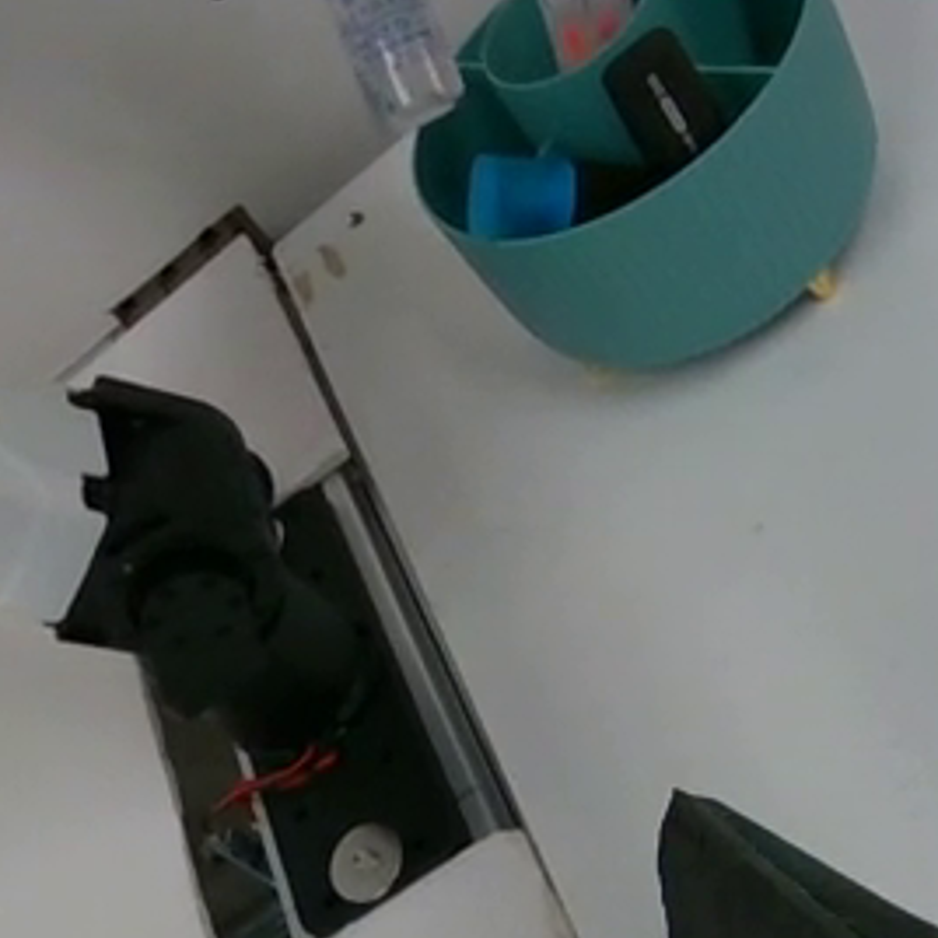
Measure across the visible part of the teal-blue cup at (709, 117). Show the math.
True size ~ 13.8 cm
Endpoints: (456, 244), (848, 48)
Apparent size = sqrt((848 - 456)**2 + (244 - 48)**2) = 438 px
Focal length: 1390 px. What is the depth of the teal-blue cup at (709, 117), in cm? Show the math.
Distance = focal length * true size / apparent size = 1390 * 13.8 / 438 = 43.8 cm
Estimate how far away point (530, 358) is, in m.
0.563
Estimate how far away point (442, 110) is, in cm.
46.1
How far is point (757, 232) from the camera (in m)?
0.446
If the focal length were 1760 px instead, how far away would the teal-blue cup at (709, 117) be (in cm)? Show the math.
Distance = focal length * true size / apparent size = 1760 * 13.8 / 438 = 55.5 cm
